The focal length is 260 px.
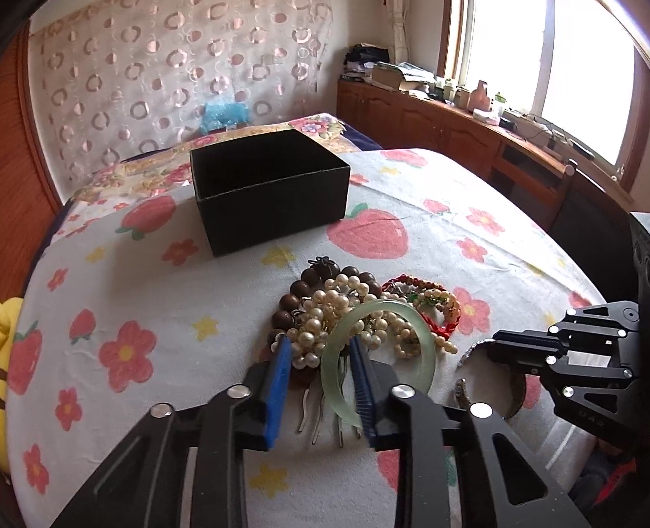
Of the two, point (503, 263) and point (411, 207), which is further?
point (411, 207)

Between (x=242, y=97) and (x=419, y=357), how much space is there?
2.102 m

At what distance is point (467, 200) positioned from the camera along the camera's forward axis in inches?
11.89

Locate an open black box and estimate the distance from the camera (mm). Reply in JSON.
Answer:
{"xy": [275, 210], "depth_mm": 201}

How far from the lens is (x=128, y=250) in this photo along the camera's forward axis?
207 mm

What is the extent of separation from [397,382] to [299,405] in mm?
71

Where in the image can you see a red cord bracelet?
[444,324]

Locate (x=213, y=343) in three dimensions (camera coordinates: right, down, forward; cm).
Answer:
(-7.1, 5.0, 15.1)

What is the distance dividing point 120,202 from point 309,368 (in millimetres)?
1014

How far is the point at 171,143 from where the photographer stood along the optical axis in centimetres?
157.1

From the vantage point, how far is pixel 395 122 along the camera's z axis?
5.008 feet

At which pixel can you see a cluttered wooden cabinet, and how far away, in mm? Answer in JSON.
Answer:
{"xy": [449, 129], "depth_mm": 1190}

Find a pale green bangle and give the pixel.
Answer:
(423, 354)

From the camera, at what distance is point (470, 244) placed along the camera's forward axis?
0.236 metres

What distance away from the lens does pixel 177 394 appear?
123 millimetres

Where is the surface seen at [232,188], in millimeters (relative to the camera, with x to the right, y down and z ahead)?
(-108, -89, 286)

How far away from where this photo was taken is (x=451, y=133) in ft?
3.900

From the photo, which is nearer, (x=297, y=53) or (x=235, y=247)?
(x=235, y=247)

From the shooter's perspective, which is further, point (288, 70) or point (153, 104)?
point (288, 70)

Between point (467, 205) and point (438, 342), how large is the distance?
223 mm

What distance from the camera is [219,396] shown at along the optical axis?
68mm
